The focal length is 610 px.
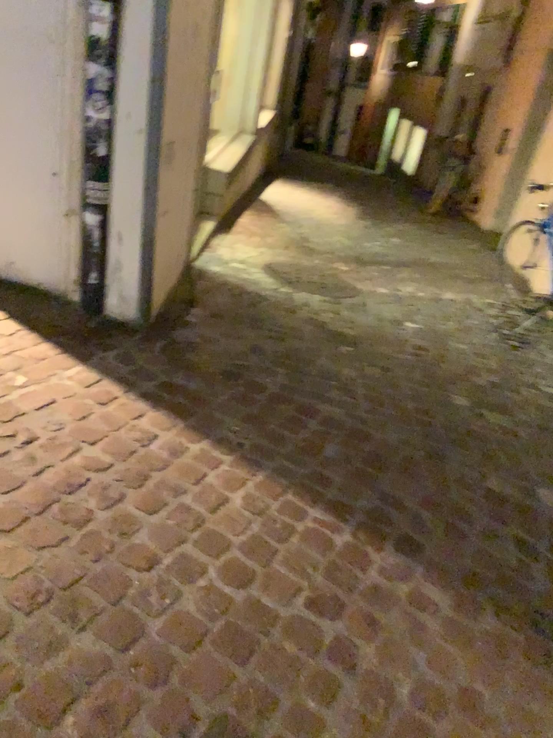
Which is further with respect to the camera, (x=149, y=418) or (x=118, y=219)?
(x=118, y=219)

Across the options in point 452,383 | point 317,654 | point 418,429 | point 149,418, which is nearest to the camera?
point 317,654

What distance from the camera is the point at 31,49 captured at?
2.28m

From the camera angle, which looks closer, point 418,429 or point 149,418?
point 149,418

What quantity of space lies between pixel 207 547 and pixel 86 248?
1505mm

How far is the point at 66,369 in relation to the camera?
2.24m

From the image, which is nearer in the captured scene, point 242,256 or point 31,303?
point 31,303

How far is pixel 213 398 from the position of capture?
2.30 m

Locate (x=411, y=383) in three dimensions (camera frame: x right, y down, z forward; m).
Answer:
(0.64, 0.10, 2.84)

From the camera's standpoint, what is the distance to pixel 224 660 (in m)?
1.35

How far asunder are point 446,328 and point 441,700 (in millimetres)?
2651

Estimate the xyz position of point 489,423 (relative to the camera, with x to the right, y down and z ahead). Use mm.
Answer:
(921, 270, 2621)

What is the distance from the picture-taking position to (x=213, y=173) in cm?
471

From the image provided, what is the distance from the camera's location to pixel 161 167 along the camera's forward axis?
2533 millimetres

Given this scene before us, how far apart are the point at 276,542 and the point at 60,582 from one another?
0.58m

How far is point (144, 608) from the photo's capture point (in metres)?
1.42

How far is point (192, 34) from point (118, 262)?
92 centimetres

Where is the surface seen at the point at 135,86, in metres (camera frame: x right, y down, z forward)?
(-0.52, -1.01, 2.25)

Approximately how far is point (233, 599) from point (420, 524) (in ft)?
2.25

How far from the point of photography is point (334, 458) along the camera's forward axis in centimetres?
211

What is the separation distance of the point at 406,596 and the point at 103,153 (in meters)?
1.93

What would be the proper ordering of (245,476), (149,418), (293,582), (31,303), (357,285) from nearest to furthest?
1. (293,582)
2. (245,476)
3. (149,418)
4. (31,303)
5. (357,285)

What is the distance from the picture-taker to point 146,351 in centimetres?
251
